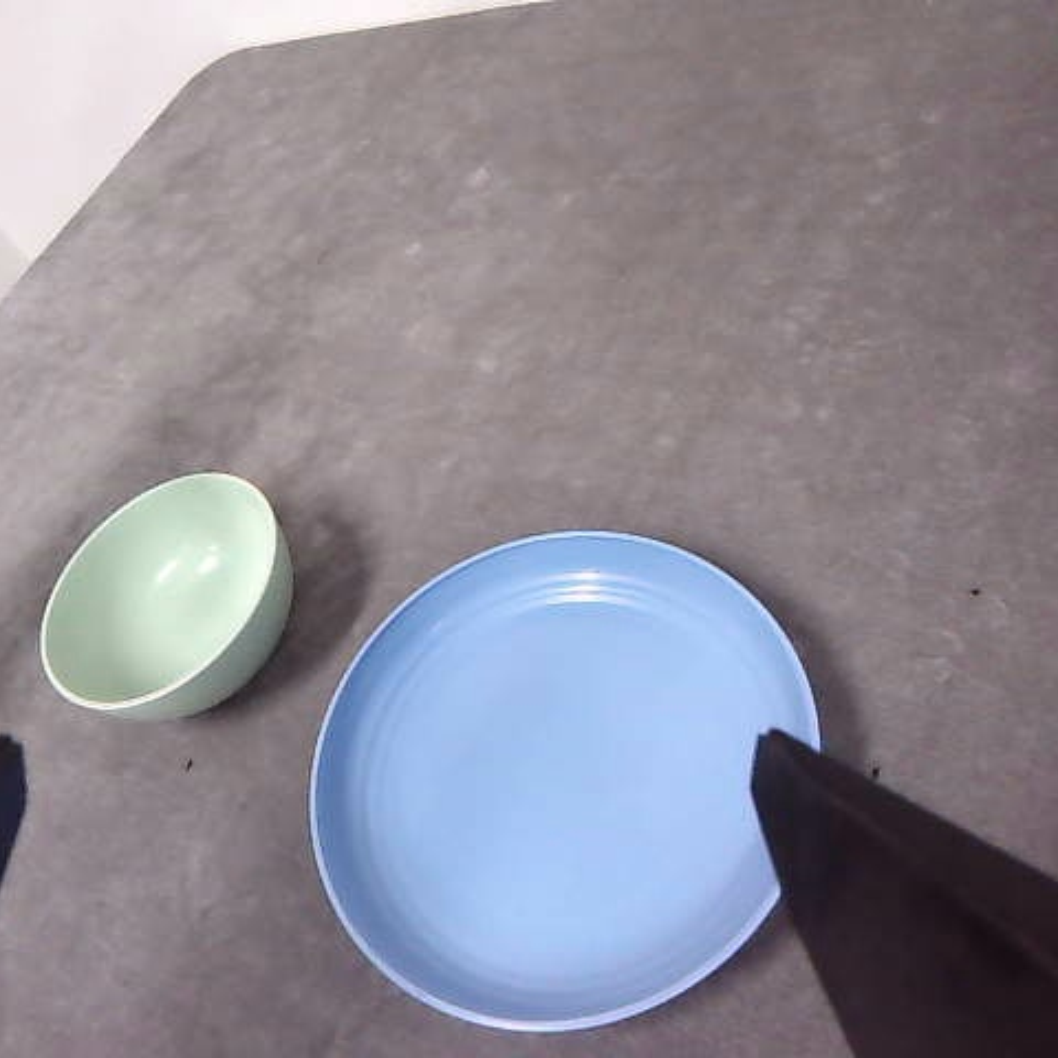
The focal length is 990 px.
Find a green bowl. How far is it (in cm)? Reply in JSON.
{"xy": [173, 600], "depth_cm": 55.5}
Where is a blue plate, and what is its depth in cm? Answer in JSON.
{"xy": [538, 847], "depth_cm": 38.3}
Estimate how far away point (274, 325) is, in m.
0.68
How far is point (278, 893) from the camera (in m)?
0.42
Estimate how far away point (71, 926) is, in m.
0.46
